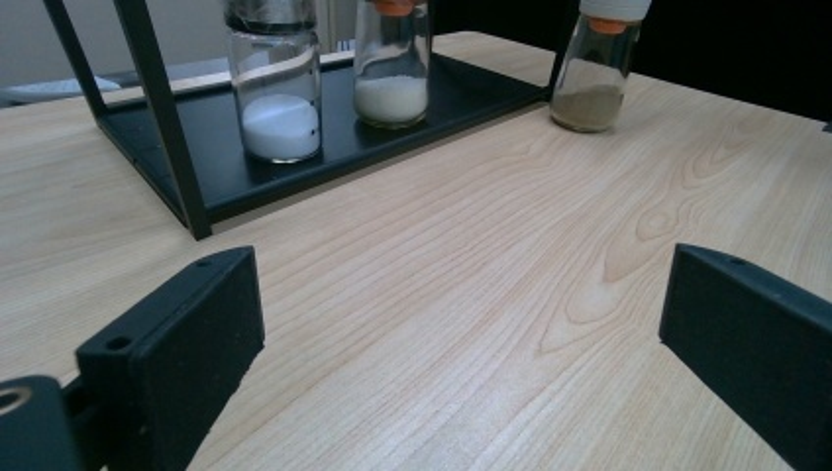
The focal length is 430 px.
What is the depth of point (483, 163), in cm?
35.5
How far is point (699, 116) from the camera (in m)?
0.48
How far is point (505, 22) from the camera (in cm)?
90.7
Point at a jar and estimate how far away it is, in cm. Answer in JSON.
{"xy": [391, 20], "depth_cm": 32.5}
